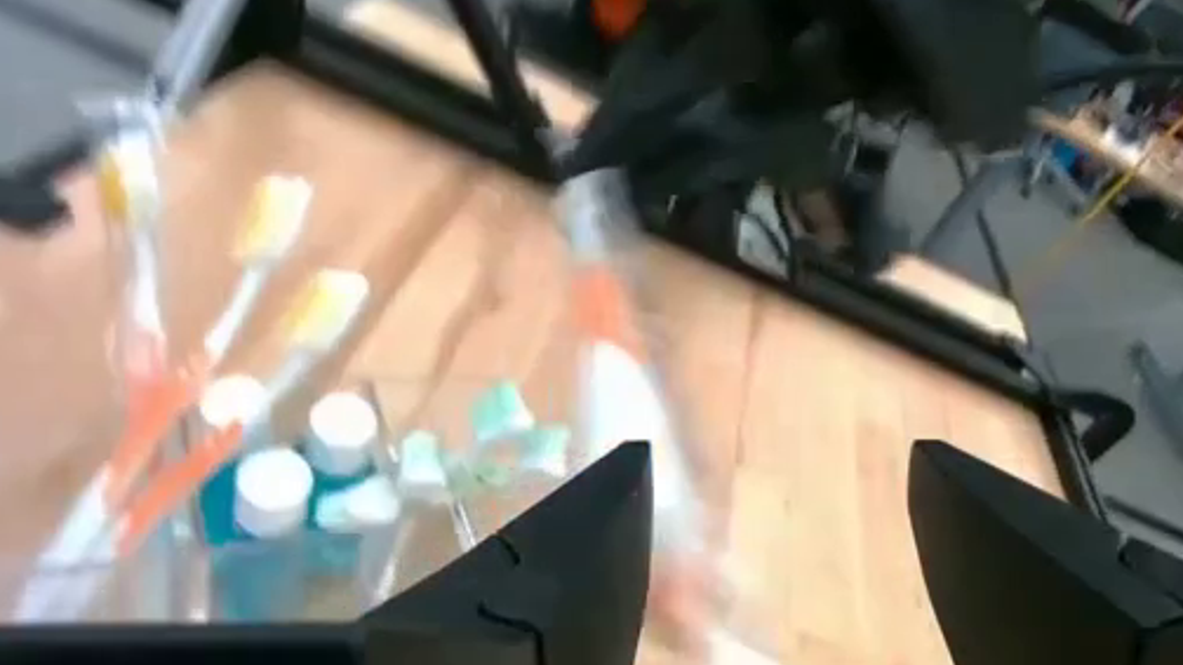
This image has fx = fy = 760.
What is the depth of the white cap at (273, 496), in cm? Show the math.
True size ≈ 2.9 cm
Opposite edges: (273, 447), (273, 534)
Size in pixels = 534 − 447 = 87 px
Depth = focal length × true size / size in pixels = 760 × 2.9 / 87 = 25.3 cm
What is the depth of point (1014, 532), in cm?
7.4
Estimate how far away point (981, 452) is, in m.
0.616
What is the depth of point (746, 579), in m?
0.426
